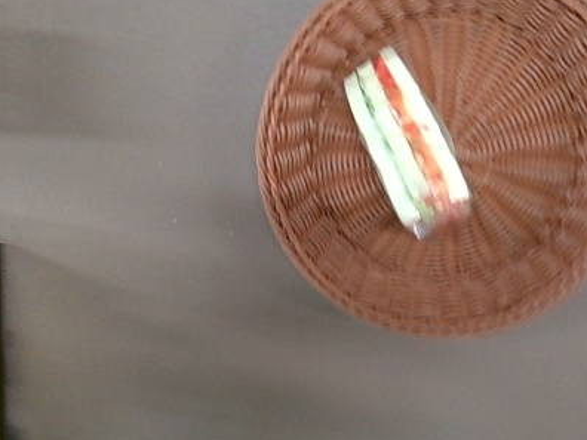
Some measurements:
Which thirds line would the sandwich have to cross the centre of the frame to reach: left or right?

left

To shove the sandwich toward the middle of the image, which side of it do you press on, right or left?

right

